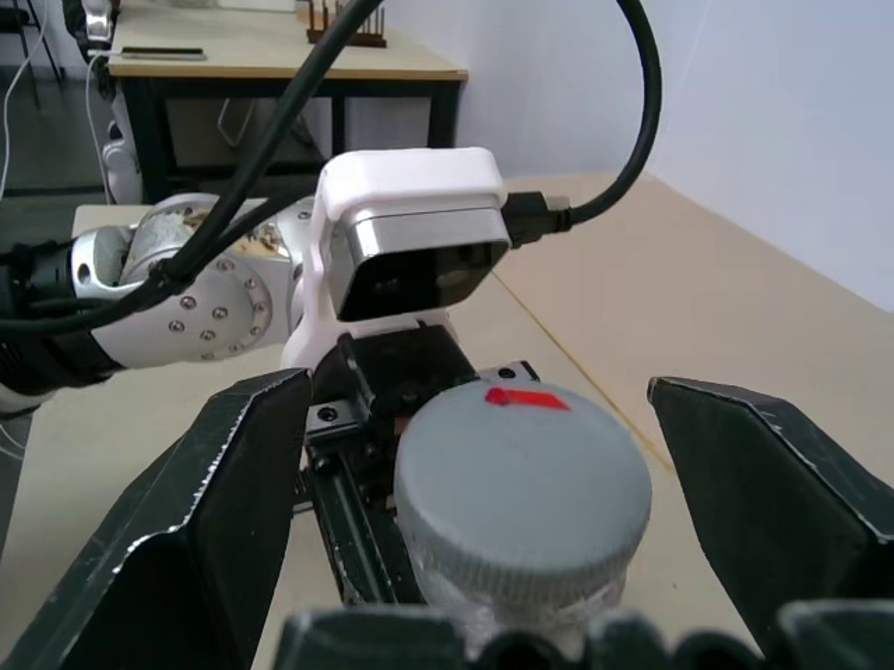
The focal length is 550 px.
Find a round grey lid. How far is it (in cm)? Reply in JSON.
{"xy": [523, 499], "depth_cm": 9.5}
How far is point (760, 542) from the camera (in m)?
0.072
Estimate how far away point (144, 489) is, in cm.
6.2
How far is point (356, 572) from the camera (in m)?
0.136
